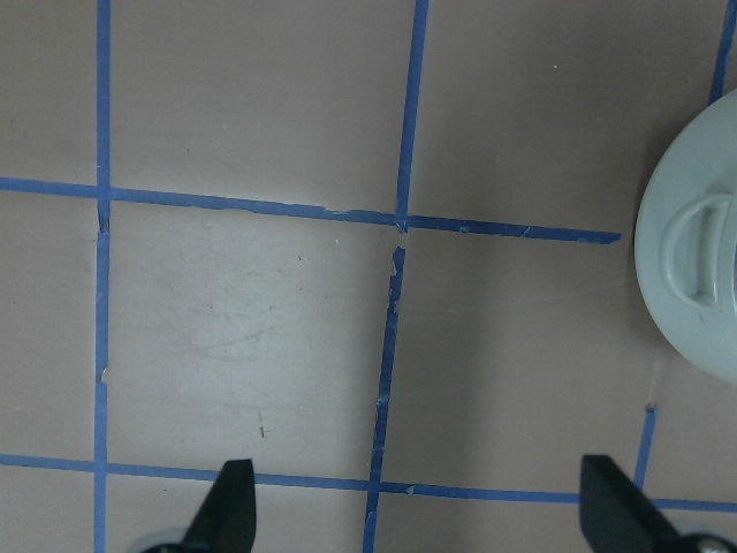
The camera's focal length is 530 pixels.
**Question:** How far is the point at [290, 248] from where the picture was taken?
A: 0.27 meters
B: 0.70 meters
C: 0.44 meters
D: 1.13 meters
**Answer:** C

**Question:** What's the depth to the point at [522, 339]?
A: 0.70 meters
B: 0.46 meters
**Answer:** B

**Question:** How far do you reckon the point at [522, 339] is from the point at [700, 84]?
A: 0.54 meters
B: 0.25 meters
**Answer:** B

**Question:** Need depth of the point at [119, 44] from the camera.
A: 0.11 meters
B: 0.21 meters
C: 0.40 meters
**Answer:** C

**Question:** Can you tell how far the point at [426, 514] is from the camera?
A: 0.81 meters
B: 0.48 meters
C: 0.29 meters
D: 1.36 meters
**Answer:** B

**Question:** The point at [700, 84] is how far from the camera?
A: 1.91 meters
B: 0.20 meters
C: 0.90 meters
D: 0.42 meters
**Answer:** D

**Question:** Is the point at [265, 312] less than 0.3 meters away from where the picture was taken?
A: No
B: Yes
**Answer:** A

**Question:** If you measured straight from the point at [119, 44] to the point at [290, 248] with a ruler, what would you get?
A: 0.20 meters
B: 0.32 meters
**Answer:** A

